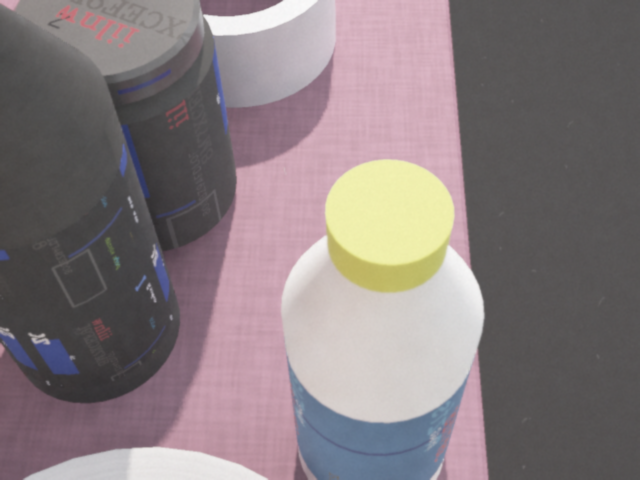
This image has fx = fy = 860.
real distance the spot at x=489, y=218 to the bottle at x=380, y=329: 1.25 meters
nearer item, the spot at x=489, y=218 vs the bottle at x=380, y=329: the bottle at x=380, y=329
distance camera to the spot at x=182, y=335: 0.36 meters
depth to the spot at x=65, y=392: 0.33 meters
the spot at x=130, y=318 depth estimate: 0.31 meters
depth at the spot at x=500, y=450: 1.21 meters
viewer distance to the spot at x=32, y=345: 0.30 meters
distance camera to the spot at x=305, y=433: 0.28 meters
